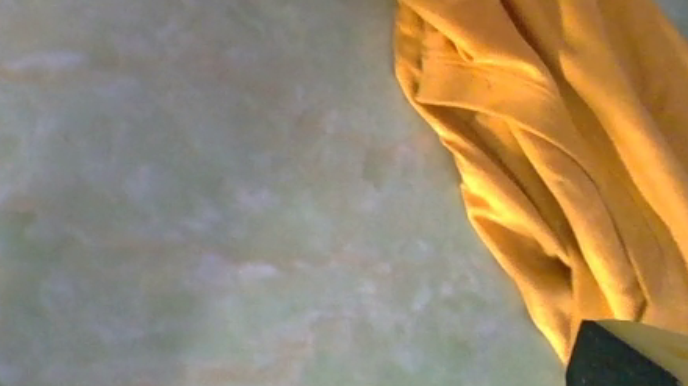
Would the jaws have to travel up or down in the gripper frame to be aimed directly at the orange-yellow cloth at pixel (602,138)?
Down.
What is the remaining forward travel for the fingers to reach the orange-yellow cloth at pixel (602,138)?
~7.8 inches.
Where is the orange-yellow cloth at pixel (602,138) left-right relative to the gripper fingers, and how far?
Right by 6.5 inches.
